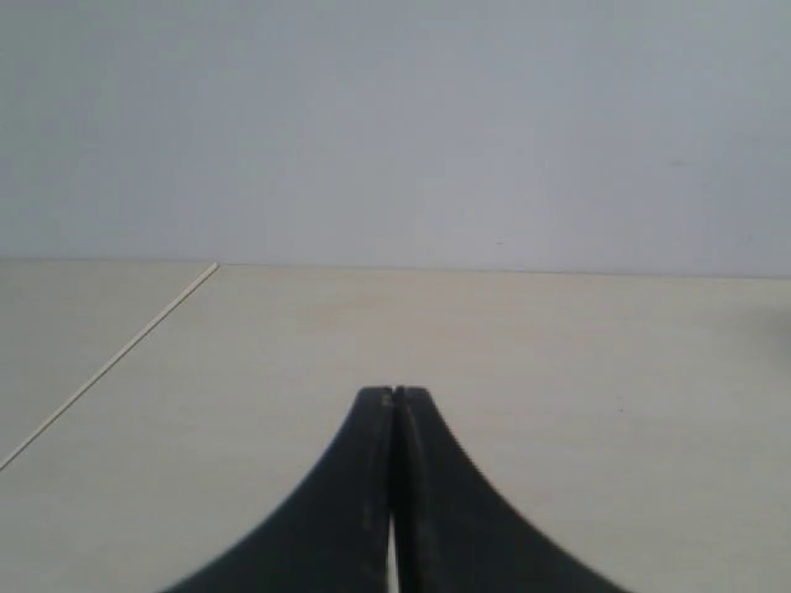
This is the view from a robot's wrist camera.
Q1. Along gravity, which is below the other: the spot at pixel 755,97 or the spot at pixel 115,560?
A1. The spot at pixel 115,560.

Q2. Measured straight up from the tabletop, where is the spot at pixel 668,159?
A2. 128 mm.

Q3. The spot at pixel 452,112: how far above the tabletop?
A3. 179 mm.

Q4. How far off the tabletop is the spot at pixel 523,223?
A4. 58 mm.

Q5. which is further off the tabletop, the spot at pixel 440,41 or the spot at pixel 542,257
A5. The spot at pixel 440,41.

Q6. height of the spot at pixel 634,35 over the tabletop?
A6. 244 mm.

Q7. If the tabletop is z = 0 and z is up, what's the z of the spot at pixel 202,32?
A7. 263 mm.

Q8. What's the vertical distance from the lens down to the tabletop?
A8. 292 mm.

